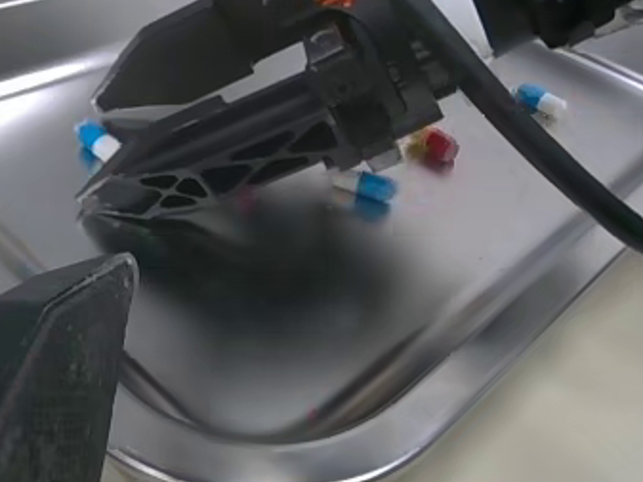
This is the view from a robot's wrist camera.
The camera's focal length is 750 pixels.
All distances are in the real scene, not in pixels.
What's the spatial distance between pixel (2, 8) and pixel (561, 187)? About 7.9 inches apart.
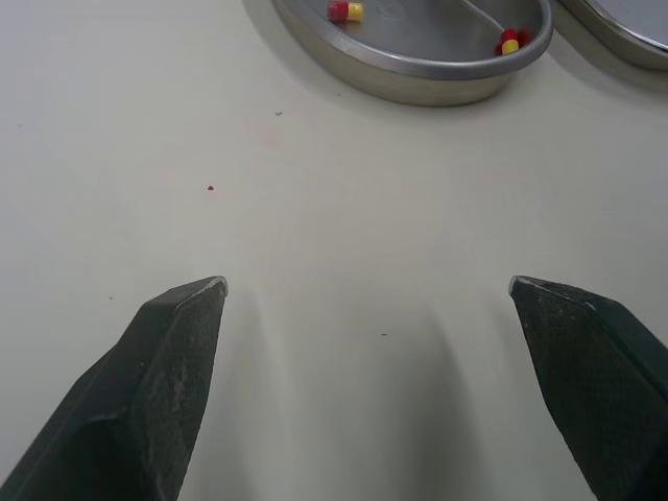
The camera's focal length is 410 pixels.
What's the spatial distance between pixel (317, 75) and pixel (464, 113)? About 2.5 inches apart.
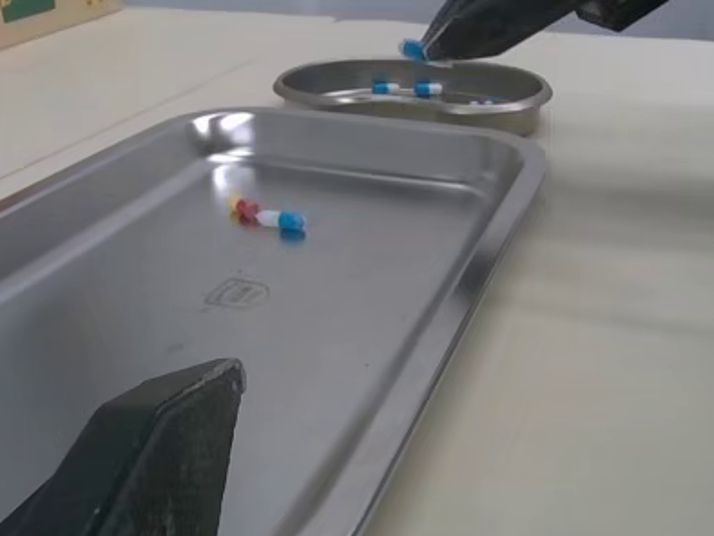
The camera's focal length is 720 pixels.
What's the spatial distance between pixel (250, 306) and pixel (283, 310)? About 0.5 inches apart.
